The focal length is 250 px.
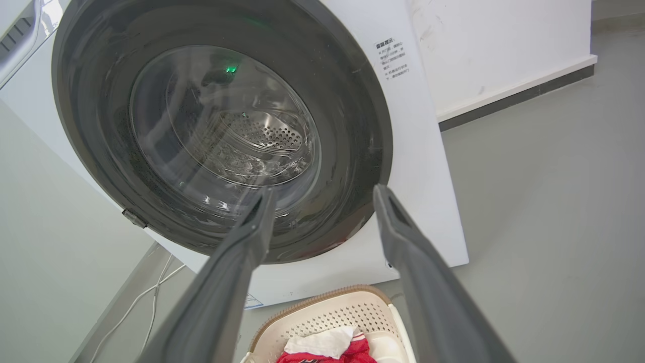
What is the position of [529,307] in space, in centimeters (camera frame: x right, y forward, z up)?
(39.7, 45.2, -24.9)

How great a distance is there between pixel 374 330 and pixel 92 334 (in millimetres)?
1201

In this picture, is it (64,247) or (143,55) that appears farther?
(64,247)

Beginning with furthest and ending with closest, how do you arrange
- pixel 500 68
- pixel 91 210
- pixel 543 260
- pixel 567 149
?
1. pixel 91 210
2. pixel 500 68
3. pixel 567 149
4. pixel 543 260

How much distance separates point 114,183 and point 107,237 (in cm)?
94.6

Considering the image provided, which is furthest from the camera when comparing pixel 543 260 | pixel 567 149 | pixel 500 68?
pixel 500 68

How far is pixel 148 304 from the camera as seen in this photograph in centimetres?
105.9

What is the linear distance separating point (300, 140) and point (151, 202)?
0.301 m

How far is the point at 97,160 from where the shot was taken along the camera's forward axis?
0.408 meters

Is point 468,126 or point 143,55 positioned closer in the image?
point 143,55

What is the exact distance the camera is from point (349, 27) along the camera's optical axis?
0.289 meters

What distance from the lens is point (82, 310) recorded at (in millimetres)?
983

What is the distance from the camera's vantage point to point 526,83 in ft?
2.900

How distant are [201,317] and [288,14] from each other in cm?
27.7

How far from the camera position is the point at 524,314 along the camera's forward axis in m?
0.448

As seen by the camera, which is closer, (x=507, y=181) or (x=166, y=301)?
(x=507, y=181)

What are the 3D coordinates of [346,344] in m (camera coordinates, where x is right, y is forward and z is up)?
(0.055, 0.499, -0.341)

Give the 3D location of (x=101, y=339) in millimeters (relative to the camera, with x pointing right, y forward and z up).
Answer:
(-929, 1013, -697)

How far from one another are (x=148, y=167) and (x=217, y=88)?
7.77 inches

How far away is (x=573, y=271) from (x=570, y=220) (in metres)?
0.130

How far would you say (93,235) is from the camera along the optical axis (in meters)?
1.066

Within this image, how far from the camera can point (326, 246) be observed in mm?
460

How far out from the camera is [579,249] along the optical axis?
480 mm
